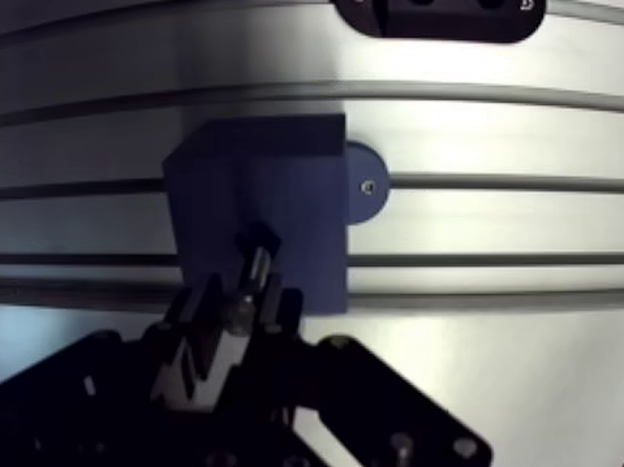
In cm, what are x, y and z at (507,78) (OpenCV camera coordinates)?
(10.0, -8.1, 23.5)

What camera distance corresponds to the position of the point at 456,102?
0.245 m

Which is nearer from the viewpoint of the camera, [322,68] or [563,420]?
[322,68]

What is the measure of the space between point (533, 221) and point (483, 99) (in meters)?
0.079

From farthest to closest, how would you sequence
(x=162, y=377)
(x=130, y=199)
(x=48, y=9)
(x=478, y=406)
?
1. (x=478, y=406)
2. (x=130, y=199)
3. (x=48, y=9)
4. (x=162, y=377)

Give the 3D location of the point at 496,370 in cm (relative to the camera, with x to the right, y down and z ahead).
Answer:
(12.4, 9.2, 31.0)

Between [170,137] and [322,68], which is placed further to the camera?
[170,137]

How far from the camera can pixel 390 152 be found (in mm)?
260

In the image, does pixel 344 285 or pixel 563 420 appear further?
pixel 563 420

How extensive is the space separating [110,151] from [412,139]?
17.1 centimetres

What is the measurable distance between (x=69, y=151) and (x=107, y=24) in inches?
3.18

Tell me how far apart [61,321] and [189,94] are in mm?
185

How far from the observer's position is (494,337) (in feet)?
0.978

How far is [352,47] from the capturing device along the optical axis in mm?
237

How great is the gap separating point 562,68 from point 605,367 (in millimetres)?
213

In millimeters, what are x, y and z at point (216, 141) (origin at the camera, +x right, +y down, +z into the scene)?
(-43, -42, 220)

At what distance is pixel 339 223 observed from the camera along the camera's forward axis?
0.205 m

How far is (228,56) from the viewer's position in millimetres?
243

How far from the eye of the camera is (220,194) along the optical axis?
0.666ft

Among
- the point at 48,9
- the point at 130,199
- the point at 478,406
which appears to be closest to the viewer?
the point at 48,9

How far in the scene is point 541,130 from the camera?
246mm

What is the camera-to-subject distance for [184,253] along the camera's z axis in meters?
0.215

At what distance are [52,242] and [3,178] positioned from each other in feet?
0.183
